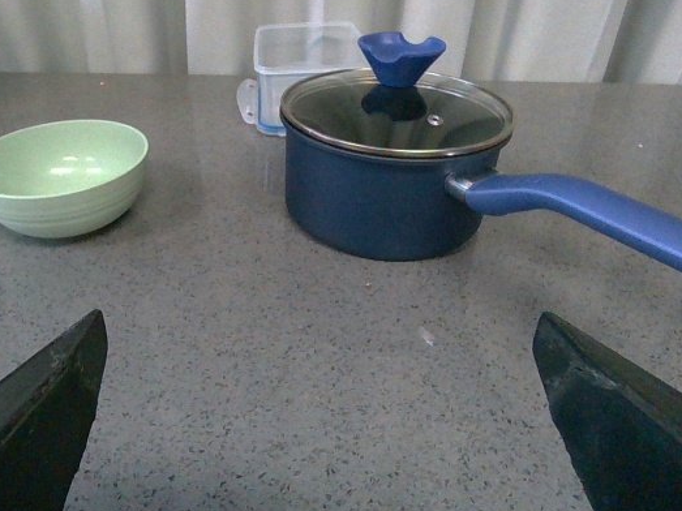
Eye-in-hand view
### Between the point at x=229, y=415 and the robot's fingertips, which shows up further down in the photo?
the point at x=229, y=415

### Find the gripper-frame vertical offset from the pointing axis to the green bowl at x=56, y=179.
13.4 centimetres down

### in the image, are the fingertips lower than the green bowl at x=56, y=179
yes

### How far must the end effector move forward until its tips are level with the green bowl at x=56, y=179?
32.7 centimetres

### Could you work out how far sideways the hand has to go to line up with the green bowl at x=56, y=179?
19.3 centimetres to the left

